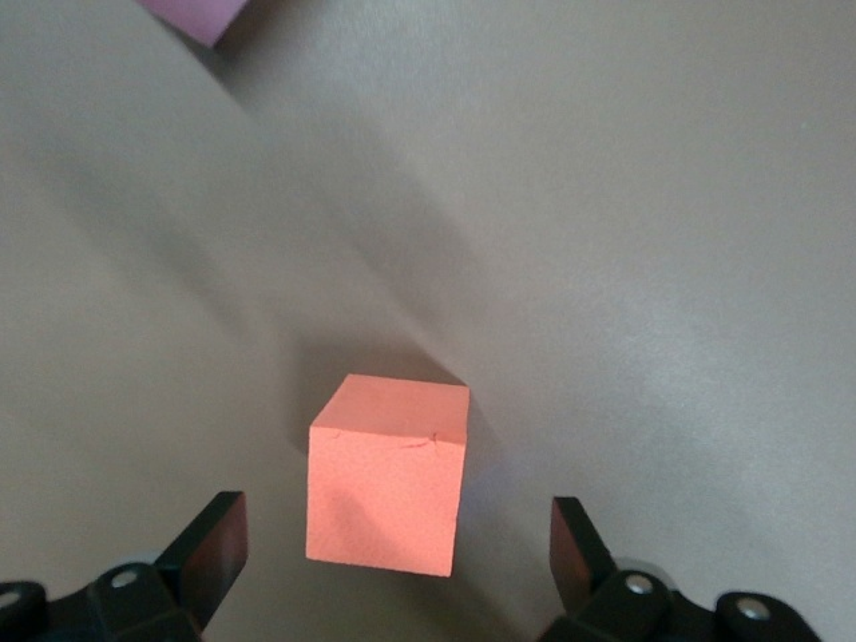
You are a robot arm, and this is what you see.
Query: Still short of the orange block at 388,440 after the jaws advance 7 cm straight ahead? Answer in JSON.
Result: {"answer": false}
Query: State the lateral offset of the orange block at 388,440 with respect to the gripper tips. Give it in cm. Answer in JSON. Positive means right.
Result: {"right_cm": -0.6}
